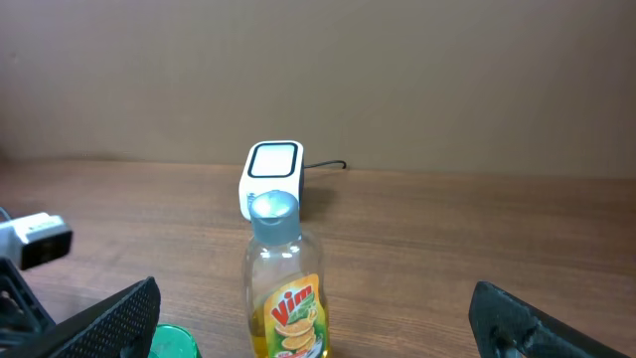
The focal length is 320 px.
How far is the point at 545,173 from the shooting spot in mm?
569

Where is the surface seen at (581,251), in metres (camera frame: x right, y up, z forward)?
(0.321, -0.088, 0.383)

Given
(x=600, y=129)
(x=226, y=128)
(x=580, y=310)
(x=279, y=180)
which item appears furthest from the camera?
(x=226, y=128)

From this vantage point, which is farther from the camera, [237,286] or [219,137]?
[219,137]

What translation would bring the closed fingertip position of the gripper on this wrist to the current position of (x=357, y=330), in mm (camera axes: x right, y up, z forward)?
(40, -110, 210)

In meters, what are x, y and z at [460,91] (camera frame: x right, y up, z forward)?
(0.246, 0.145, 0.542)

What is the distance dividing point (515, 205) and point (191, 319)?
472mm

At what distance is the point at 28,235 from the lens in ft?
0.95

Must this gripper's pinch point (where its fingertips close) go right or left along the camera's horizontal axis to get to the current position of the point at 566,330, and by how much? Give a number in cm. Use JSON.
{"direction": "right", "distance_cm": 5.2}

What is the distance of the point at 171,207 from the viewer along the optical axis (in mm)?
551

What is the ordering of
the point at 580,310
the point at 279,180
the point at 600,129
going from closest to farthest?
the point at 580,310 → the point at 279,180 → the point at 600,129

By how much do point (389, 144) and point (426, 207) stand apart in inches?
6.34

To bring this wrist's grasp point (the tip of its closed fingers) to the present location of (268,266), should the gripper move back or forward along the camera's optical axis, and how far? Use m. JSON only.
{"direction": "forward", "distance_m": 0.116}

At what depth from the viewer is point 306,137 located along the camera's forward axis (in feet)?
2.12

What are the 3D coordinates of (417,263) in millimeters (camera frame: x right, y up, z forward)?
(123, -102, 385)

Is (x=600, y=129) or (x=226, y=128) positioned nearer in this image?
(x=600, y=129)

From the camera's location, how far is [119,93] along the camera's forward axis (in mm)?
704

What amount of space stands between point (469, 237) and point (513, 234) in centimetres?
5.8

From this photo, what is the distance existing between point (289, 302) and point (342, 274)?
6.58 inches

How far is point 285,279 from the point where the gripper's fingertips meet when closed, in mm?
123

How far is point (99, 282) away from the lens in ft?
1.27

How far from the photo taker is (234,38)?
593 mm

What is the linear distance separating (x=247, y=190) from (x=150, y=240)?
0.16 metres

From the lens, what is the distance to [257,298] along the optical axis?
0.22m

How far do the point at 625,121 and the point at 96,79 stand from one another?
99.7 cm

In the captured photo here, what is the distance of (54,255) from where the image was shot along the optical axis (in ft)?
1.04

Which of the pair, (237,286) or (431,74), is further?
(431,74)
